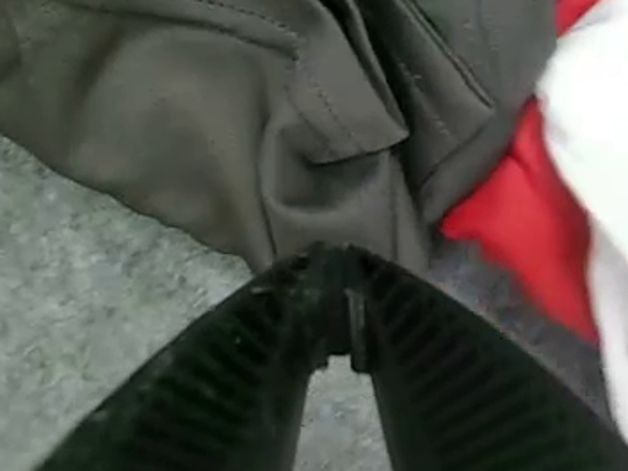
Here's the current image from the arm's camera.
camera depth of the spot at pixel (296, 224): 7 in.
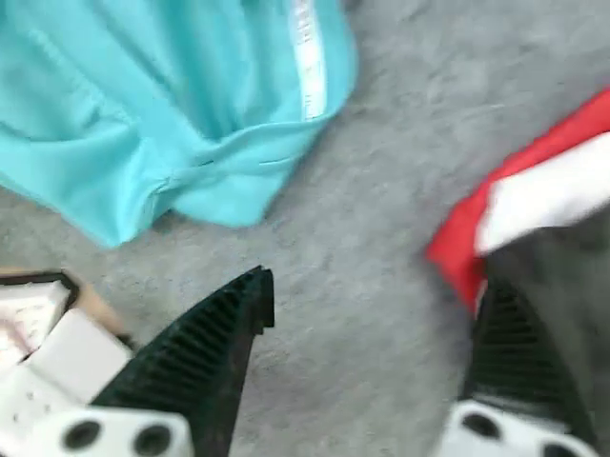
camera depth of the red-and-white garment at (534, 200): 8 in.
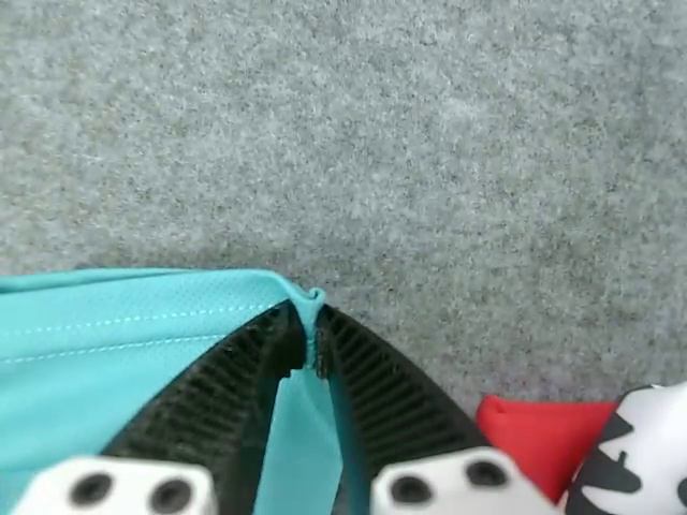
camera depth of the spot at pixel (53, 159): 6 in.
